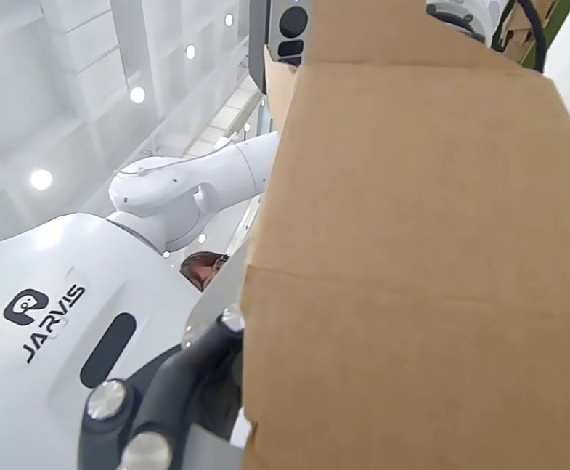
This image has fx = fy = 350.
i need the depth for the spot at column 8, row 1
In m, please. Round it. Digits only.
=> 3.5
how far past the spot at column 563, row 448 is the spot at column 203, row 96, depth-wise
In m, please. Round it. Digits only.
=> 6.1
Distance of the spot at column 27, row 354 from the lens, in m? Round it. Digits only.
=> 0.3
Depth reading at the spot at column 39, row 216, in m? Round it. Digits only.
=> 4.3
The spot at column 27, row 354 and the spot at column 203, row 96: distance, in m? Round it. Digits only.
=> 6.6
